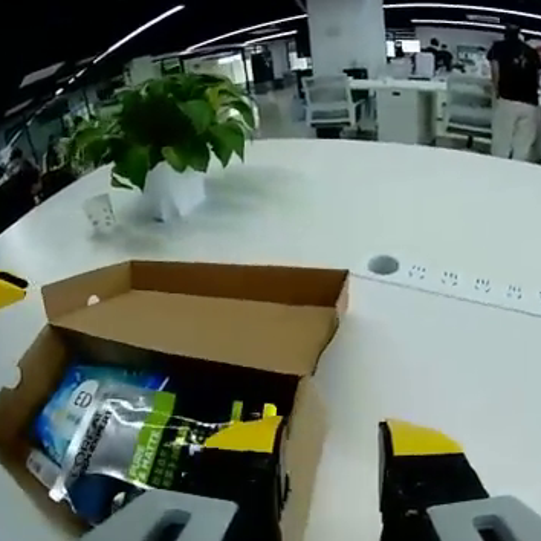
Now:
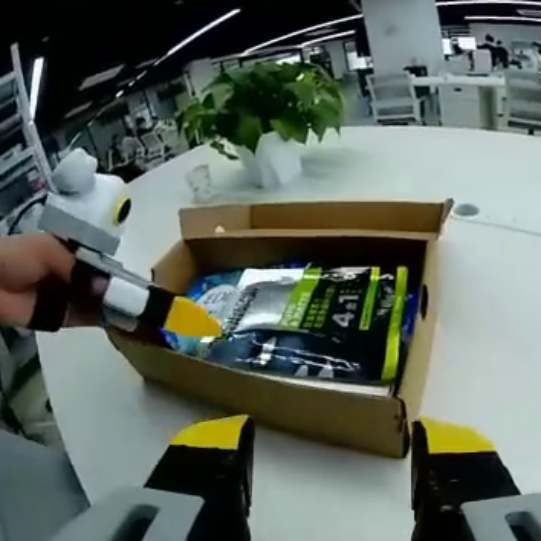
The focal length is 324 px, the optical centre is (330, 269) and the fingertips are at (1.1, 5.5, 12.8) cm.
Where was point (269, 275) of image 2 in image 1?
[128, 386]
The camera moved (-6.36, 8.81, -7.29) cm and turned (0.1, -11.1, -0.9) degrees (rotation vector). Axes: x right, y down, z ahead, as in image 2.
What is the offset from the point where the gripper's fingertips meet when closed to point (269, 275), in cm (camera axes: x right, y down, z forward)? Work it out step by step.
Same point in image 1: (128, 386)
Lens distortion: too large to triangulate
Depth ≈ 30.4 cm
Right of the camera = (x - centre x) * depth / focal length = (269 - 330) * 30.4 / 324 = -5.7 cm
Down from the camera = (y - centre y) * depth / focal length = (275 - 269) * 30.4 / 324 = 0.6 cm
From the fingertips = (right, down, depth) - fingertips = (-5.7, 0.6, 30.4) - (1.1, 5.5, 12.8) = (-6.8, -4.9, 17.6) cm
Between the fingers? no
